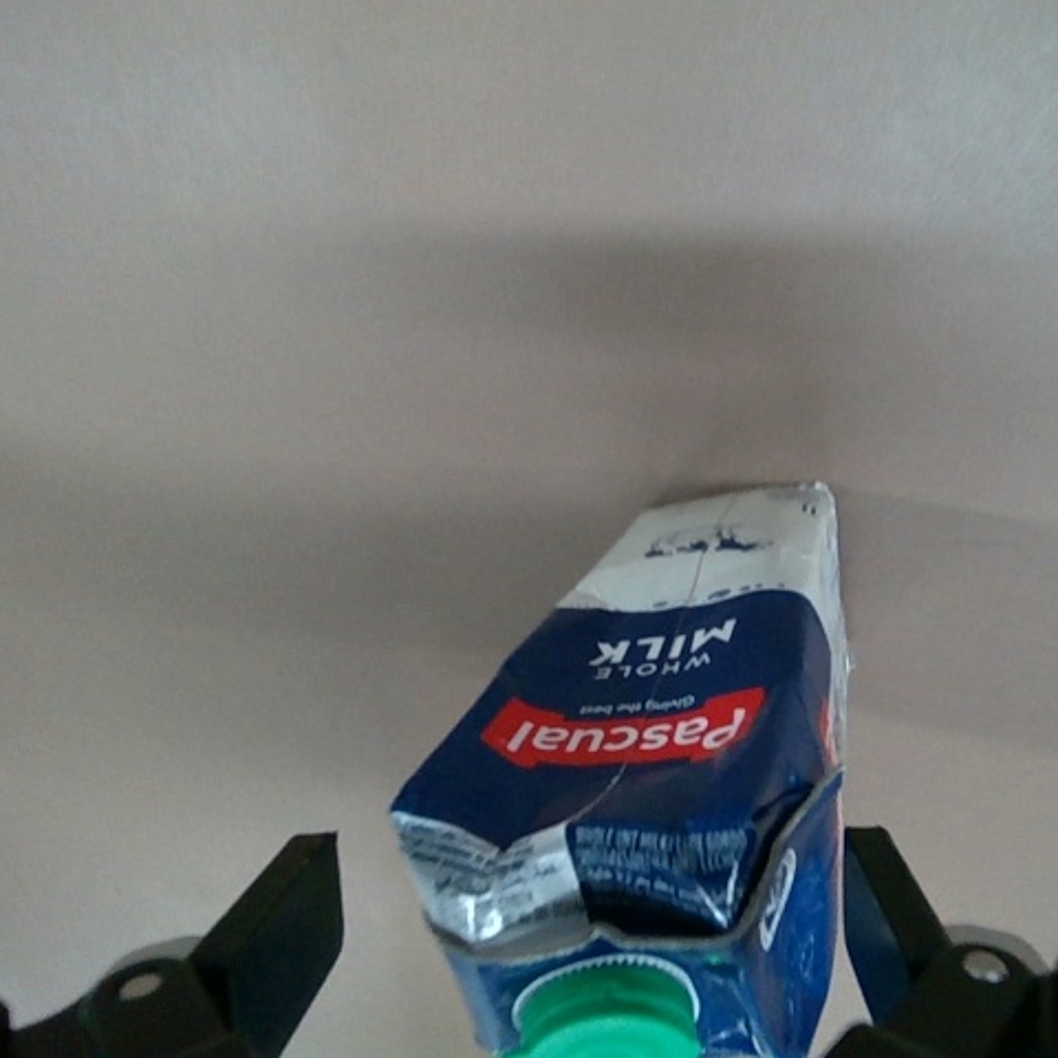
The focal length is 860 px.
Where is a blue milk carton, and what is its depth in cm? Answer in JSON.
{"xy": [622, 825], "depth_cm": 13.3}
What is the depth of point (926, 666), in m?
0.321
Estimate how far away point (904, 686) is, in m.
0.326
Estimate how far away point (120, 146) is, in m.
0.321
